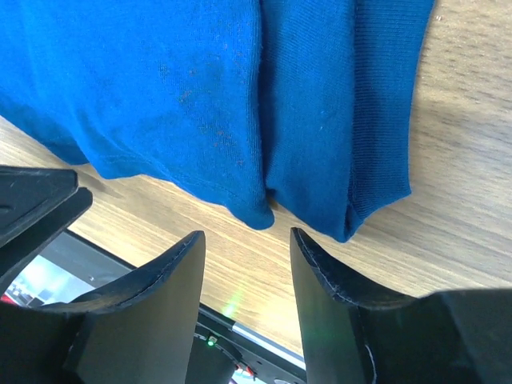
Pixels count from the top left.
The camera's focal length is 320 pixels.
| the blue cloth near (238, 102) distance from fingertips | 6.5 centimetres |
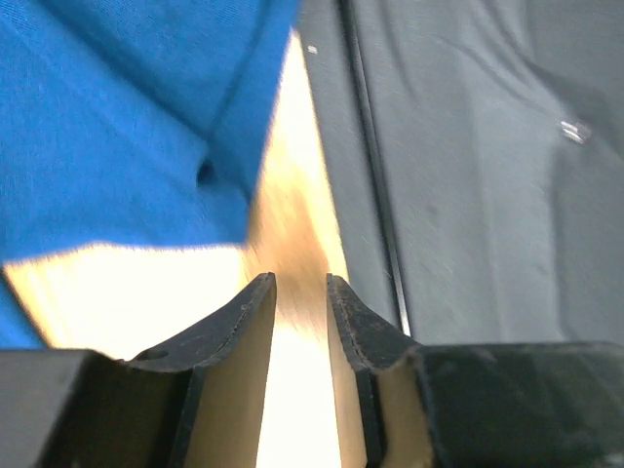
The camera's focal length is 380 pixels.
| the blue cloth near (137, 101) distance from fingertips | 9.2 centimetres |
